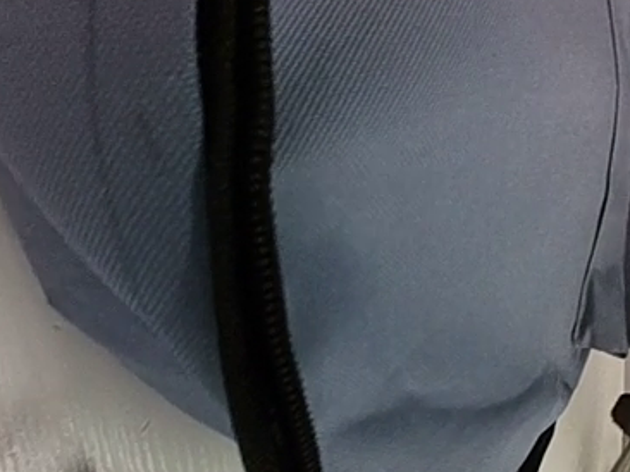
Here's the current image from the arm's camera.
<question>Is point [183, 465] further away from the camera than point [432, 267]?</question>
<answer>Yes.</answer>
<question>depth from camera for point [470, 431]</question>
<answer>About 16.3 cm.</answer>
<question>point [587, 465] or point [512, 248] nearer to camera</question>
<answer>Point [512, 248].</answer>
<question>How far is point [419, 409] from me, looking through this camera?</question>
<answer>About 14.3 cm.</answer>
